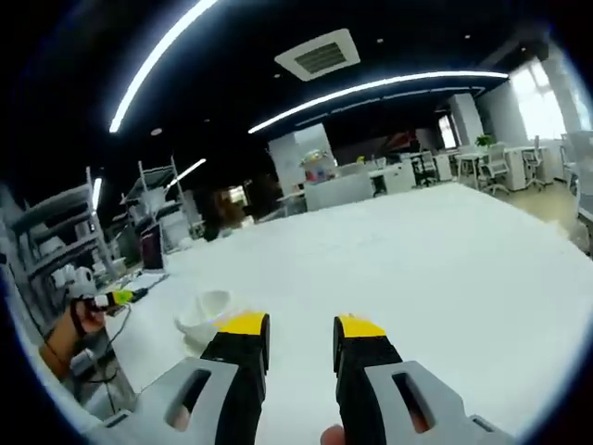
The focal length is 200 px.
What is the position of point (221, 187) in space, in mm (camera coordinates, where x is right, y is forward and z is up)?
(-2294, 5277, 1047)

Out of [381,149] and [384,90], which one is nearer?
[384,90]

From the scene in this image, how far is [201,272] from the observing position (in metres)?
0.674

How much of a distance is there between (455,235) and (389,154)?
523.8 centimetres

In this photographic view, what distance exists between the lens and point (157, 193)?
241.5cm

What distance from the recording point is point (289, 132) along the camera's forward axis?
538.3 centimetres

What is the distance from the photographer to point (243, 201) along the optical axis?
5521mm

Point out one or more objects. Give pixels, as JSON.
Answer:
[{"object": "saucer", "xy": [188, 337]}]

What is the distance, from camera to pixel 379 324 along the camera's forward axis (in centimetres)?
22.5

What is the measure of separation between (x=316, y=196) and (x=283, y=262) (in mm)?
825

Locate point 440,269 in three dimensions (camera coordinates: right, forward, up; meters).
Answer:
(0.245, 0.275, -0.080)

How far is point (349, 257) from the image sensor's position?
45.5cm

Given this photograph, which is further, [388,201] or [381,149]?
[381,149]

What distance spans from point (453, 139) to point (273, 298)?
6355 mm

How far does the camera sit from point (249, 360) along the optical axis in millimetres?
62

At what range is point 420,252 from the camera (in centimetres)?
35.7

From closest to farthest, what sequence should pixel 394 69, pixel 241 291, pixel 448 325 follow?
pixel 448 325 < pixel 241 291 < pixel 394 69

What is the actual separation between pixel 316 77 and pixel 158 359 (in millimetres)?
3499
